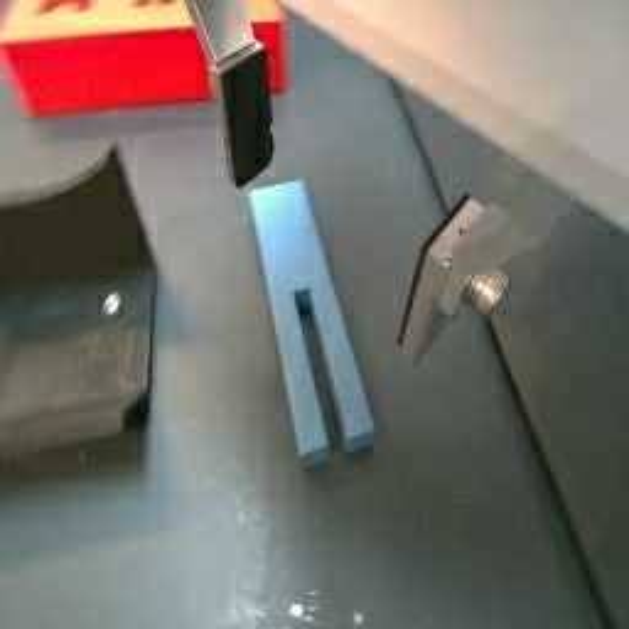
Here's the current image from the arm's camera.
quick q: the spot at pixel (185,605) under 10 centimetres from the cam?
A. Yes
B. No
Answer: B
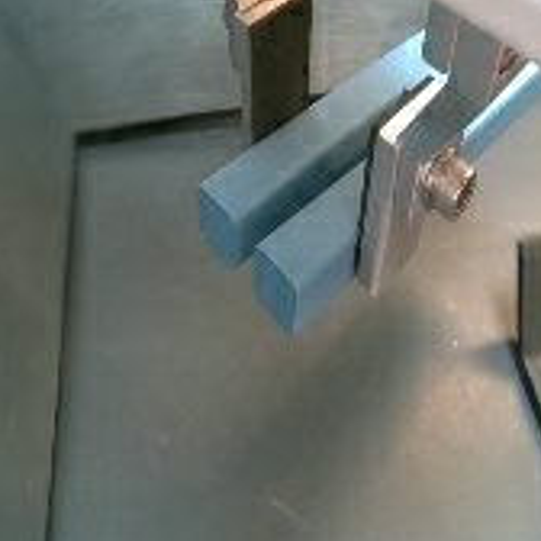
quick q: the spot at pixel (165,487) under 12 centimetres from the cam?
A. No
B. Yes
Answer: A
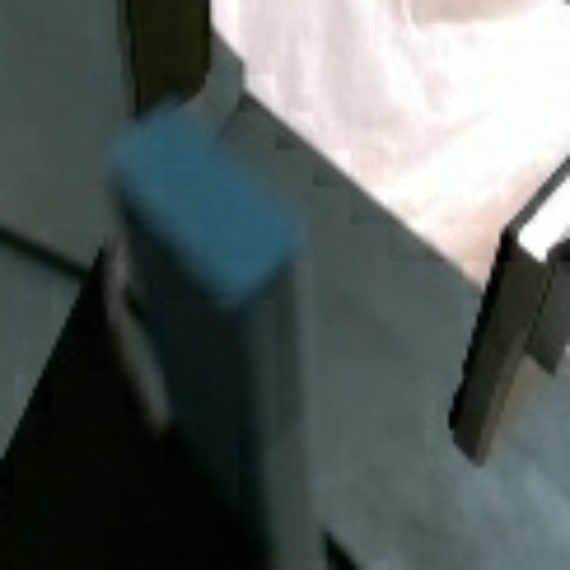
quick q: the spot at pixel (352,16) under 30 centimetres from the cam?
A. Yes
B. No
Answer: B
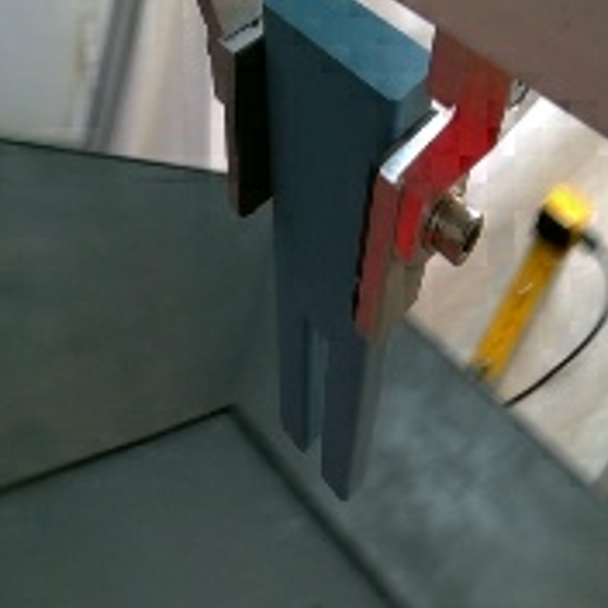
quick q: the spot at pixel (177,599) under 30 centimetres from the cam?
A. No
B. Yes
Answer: A
